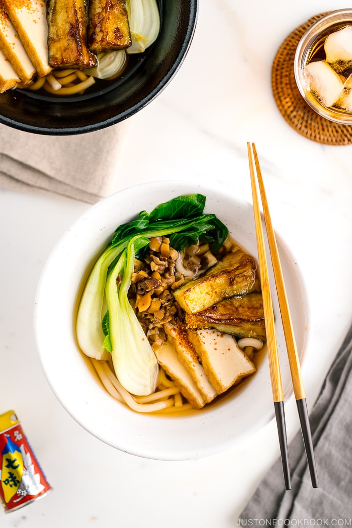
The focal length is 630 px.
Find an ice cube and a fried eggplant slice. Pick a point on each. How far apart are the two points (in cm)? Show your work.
Ice cube: at (323, 82), depth ~ 46.0 cm
Fried eggplant slice: at (220, 282), depth ~ 42.7 cm
Difference across the image ~ 16.5 cm
Depth difference = 46.0 - 42.7 = 3.3 cm
Total distance = sqrt(difference across the image**2 + depth difference**2) = sqrt(16.5**2 + 3.3**2) = 16.8 cm
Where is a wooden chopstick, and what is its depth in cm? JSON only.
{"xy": [270, 335], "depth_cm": 39.3}
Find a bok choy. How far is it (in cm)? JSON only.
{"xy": [115, 281], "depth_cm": 41.4}
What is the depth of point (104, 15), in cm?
40.2
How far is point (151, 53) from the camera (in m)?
0.421
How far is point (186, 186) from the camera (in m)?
0.392
